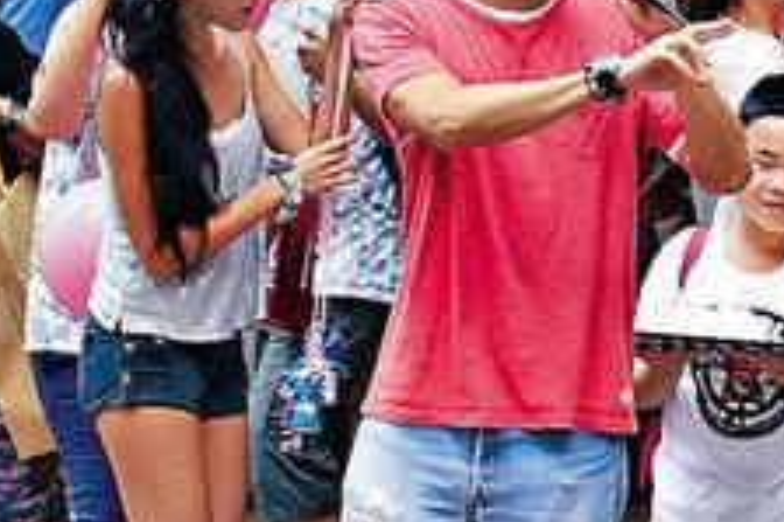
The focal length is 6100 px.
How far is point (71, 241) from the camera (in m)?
12.462
